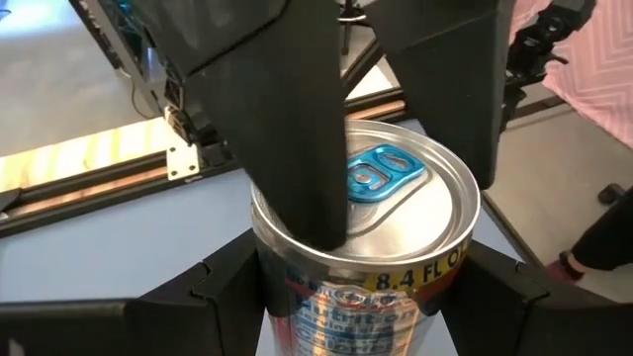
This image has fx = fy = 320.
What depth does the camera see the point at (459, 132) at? 11.6 cm
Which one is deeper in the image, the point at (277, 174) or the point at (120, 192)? the point at (120, 192)
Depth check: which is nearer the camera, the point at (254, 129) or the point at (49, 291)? the point at (254, 129)
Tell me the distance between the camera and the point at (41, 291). 45.6 cm
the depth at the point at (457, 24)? 11.3 cm
